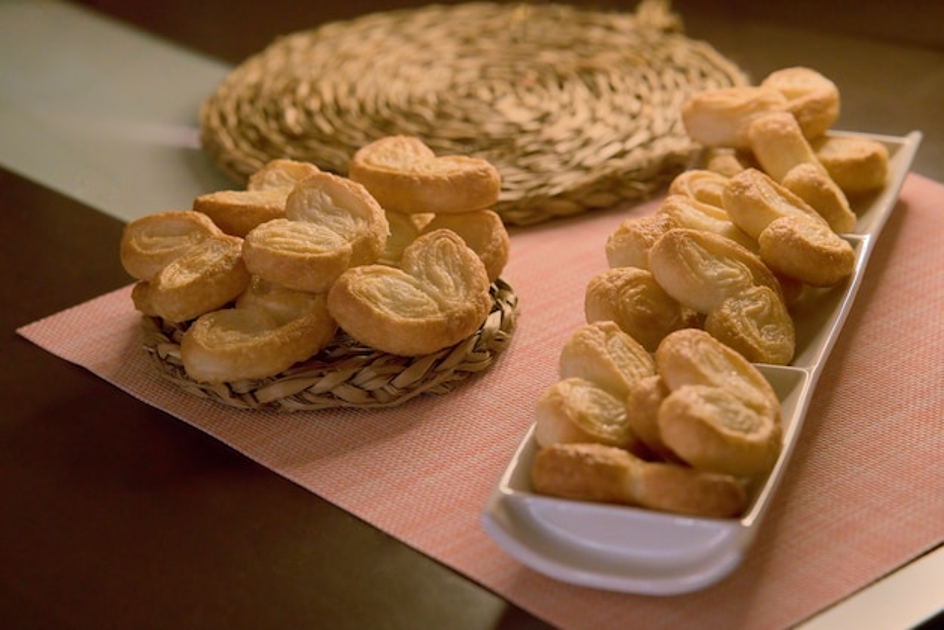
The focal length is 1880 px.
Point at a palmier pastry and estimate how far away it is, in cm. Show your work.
Location: (634, 481)
Edges: (534, 464), (745, 501)
Span in pixels = √((745 − 534)² + (501 − 464)²) = 214 px
Physical span ≈ 8.2 cm
Depth = focal length × physical span / span in pixels = 1880 × 8.2 / 214 = 72.0 cm
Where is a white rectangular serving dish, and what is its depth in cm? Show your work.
Location: (664, 534)
Edges: (569, 579), (917, 131)
Span in pixels = √((917 − 569)² + (579 − 131)²) = 567 px
Physical span ≈ 21.8 cm
Depth = focal length × physical span / span in pixels = 1880 × 21.8 / 567 = 72.3 cm
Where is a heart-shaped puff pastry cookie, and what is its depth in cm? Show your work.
Location: (415, 297)
Edges: (335, 318), (487, 278)
Span in pixels = √((487 − 335)² + (318 − 278)²) = 157 px
Physical span ≈ 7.2 cm
Depth = focal length × physical span / span in pixels = 1880 × 7.2 / 157 = 86.2 cm
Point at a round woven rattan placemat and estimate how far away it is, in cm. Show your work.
Location: (347, 366)
Edges: (166, 379), (504, 348)
Span in pixels = √((504 − 166)² + (379 − 348)²) = 339 px
Physical span ≈ 15.5 cm
Depth = focal length × physical span / span in pixels = 1880 × 15.5 / 339 = 86.0 cm
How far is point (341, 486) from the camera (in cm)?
81.3
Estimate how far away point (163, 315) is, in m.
0.871
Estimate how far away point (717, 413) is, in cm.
72.9
